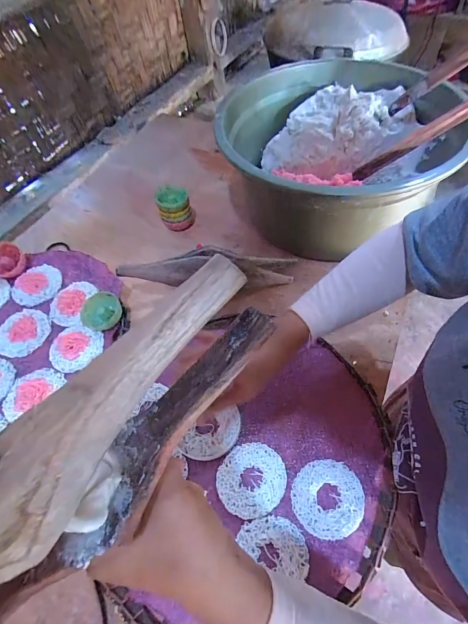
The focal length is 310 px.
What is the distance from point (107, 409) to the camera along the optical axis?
0.451ft

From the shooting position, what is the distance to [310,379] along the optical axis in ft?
1.348

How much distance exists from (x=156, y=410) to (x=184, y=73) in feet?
4.025

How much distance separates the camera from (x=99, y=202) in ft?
2.317

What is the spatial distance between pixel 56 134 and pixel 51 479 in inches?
34.94

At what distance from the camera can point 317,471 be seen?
1.100ft

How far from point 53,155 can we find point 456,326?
0.912 metres

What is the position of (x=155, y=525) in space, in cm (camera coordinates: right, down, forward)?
(-4.3, 12.4, 16.9)

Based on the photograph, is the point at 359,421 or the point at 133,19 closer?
the point at 359,421

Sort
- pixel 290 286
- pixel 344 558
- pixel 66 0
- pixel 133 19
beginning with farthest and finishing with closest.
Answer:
pixel 133 19 > pixel 66 0 > pixel 290 286 > pixel 344 558

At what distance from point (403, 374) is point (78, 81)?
1.447 metres

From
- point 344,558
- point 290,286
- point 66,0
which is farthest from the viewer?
point 66,0

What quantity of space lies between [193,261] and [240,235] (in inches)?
7.02

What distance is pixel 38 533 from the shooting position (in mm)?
119

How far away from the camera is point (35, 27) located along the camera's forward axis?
0.733 m

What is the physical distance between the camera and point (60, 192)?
0.815 m

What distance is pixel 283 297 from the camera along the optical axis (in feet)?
1.717

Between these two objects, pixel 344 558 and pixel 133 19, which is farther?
pixel 133 19

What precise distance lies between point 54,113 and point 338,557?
998mm

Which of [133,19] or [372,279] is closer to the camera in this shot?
[372,279]

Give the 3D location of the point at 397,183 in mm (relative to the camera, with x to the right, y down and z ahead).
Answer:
(221, -165, 399)

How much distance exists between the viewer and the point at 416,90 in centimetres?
51.0

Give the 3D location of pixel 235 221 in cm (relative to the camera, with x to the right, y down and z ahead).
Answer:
(1.3, -18.1, 66.6)
